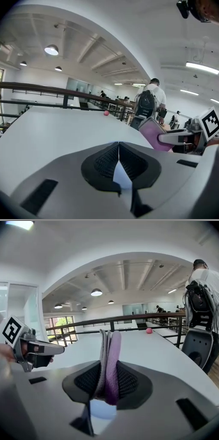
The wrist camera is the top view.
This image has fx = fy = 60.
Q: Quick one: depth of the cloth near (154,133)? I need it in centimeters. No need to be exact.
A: 17
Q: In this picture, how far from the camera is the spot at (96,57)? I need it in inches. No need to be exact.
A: 151
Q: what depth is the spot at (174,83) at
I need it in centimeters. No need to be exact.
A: 290
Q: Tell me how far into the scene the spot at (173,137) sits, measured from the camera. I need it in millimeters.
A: 118
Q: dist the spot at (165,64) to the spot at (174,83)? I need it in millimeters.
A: 1846
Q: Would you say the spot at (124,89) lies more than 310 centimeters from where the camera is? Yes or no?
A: yes
